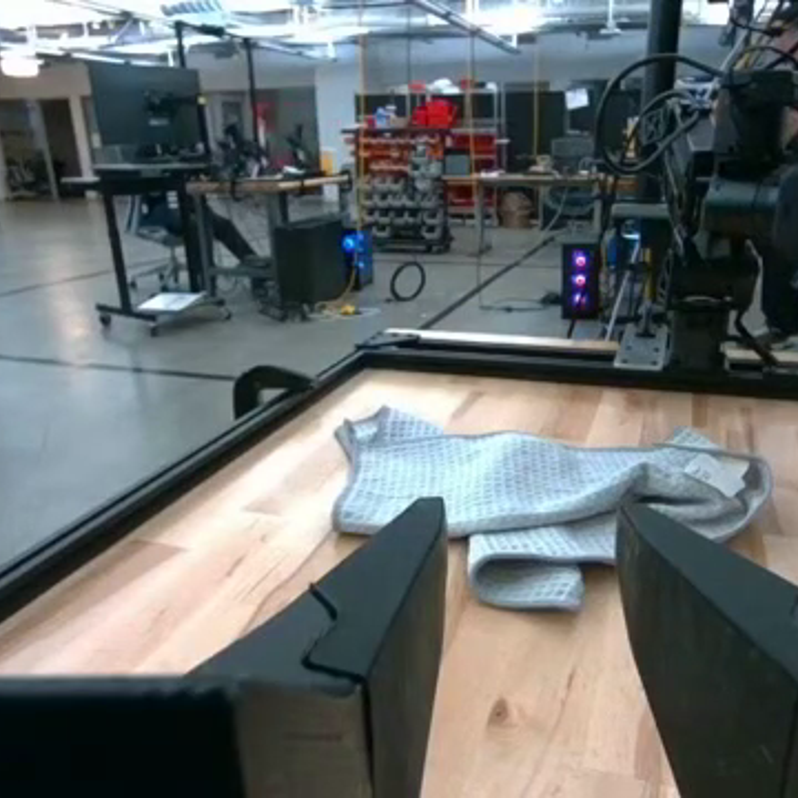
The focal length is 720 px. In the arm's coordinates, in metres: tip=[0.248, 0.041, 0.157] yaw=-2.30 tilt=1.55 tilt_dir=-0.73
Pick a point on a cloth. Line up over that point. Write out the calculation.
Cloth: at (533, 490)
Going straight down, the gripper lands: below the image
Offset right in the image ≈ 0.030 m
Offset up in the image ≈ 0.330 m
Image right, in the arm's axes = (cos(yaw), sin(yaw)) = (cos(-2.30), sin(-2.30)) = (-0.666, -0.746)
Image up, in the arm's axes = (-sin(yaw), cos(yaw)) = (0.746, -0.666)
Move = offset right × image right + offset up × image up = 0.030 × (-0.666, -0.746) + 0.330 × (0.746, -0.666) = (0.226, -0.242) m
Target = tip + move = (0.248, 0.041) + (0.226, -0.242) = (0.474, -0.201) m
Distance to move = √(0.226² + (-0.242)²) = 0.331 m
Lined up to begin with (within 0.02 m)? 0.331 ≥ 0.02, so no
